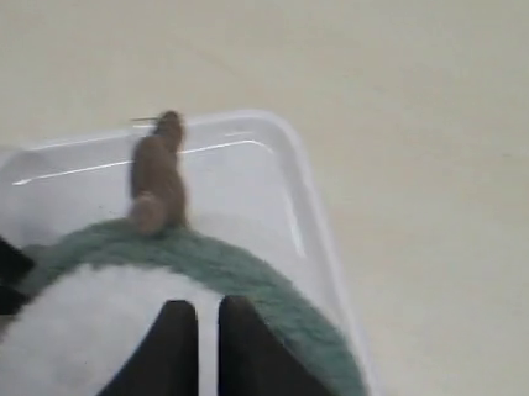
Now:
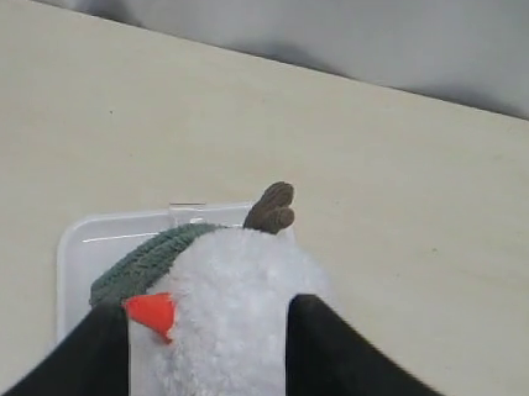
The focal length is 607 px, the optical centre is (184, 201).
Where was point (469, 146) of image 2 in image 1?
out of view
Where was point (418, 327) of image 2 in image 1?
[481, 260]
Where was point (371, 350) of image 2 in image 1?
on the gripper
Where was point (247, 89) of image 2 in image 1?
out of view
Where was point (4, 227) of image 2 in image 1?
out of view
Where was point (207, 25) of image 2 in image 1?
out of view
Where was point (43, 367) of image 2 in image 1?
on the gripper
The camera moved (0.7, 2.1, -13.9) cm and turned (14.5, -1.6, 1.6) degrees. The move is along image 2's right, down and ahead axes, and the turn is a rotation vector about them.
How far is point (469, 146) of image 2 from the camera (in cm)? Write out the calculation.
Match in image 1: out of view, so can't triangulate
Depth by eye ≈ 57.6 cm
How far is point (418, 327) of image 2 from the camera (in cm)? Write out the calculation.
Match in image 1: (481, 260)
Lens distortion: small
Without the rotation = (481, 260) rotated by (-14.5, 1.6, -1.6) degrees = (524, 415)
Parallax in x = 524 − 418 = 106 px
Pixels from centre = 524 − 184 = 340 px
Depth = (focal length × move right − pixels from centre × move ahead) ÷ parallax = (607 × 0.7 − 340 × (-13.9)) ÷ 106 = (424.9 − (-4726)) ÷ 106 = 5150.9 ÷ 106 = 48.6 cm
